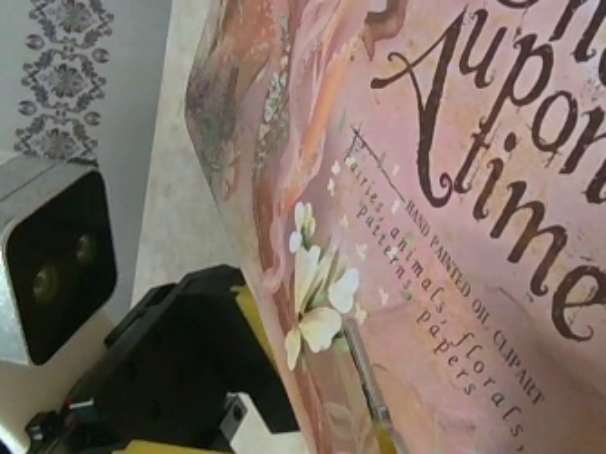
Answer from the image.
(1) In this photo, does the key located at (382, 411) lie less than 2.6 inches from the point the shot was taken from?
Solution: no
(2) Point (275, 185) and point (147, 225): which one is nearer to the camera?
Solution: point (275, 185)
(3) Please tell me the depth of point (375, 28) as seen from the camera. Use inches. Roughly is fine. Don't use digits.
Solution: five inches
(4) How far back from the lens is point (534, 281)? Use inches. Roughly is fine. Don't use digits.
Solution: four inches
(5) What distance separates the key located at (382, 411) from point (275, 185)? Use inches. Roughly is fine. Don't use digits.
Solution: three inches
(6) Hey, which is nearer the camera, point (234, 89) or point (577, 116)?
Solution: point (577, 116)
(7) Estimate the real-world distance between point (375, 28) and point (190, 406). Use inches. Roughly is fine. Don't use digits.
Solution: six inches
